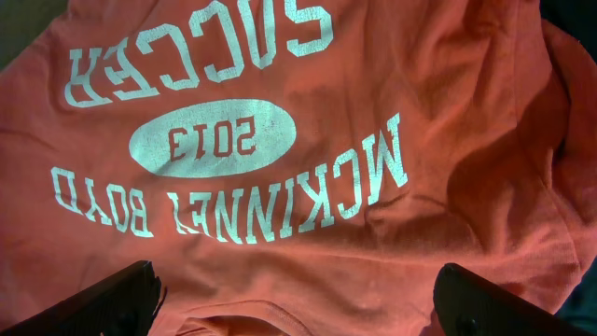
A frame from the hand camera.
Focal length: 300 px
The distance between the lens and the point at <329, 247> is 210 mm.
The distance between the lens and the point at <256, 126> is 220 mm.
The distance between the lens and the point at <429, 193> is 198 mm.
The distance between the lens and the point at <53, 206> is 281 mm.
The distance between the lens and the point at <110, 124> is 258 mm.
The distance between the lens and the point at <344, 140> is 203 mm.
